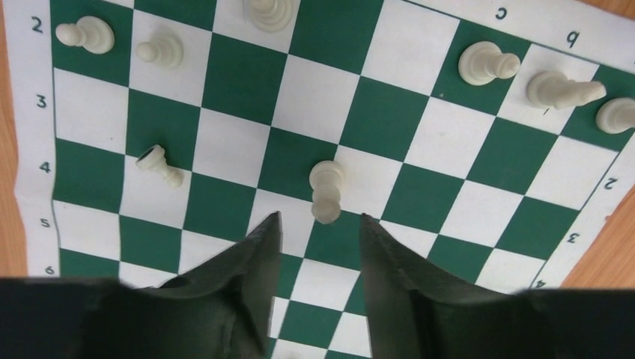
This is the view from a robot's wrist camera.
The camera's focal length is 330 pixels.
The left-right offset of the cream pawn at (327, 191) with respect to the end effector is 3 millimeters right.
